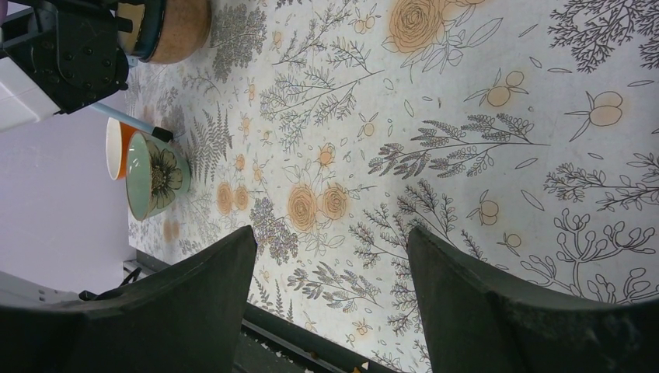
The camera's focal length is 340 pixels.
The estimated depth of the point at x=500, y=105 from the camera is 6.9in.
The estimated depth of the point at x=354, y=43 from the camera is 9.8in.
The estimated depth of the point at x=274, y=159 from the camera is 12.8in.
The estimated depth of the point at x=448, y=262 from the camera is 3.8in.
The estimated depth of the point at x=353, y=196 from the camera is 10.0in.
The estimated depth of the point at x=530, y=329 from the camera is 2.2in.
Measured in 3D, the distance from the point at x=448, y=262 to the point at x=500, y=105 is 4.6in.
The image puts the point at x=197, y=22 at a depth of 15.4in.
